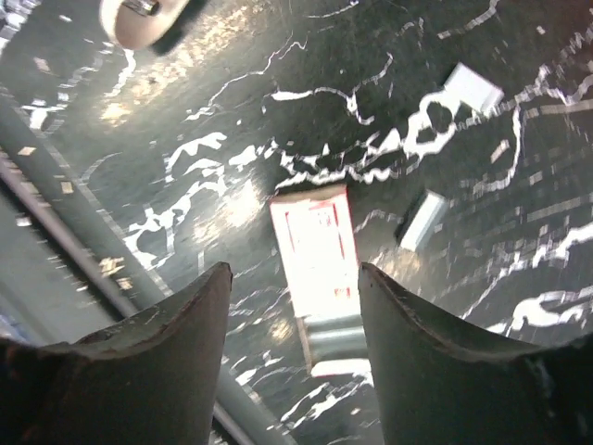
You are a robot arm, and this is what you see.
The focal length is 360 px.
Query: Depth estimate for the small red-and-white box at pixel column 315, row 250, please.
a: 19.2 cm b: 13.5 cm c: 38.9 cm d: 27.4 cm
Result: a: 19.2 cm
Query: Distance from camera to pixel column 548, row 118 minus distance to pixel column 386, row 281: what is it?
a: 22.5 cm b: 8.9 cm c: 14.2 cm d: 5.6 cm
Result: d: 5.6 cm
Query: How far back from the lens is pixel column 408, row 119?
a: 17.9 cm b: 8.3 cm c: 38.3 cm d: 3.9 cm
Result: a: 17.9 cm
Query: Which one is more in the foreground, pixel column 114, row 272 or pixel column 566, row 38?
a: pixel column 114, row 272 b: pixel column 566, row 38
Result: b: pixel column 566, row 38
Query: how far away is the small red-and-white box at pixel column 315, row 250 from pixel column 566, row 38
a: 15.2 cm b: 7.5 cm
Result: a: 15.2 cm
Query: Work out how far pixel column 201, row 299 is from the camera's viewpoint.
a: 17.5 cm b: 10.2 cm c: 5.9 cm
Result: b: 10.2 cm
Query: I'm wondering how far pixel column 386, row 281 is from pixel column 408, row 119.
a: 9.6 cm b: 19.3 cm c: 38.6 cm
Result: a: 9.6 cm
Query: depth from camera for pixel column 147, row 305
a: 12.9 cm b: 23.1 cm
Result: b: 23.1 cm
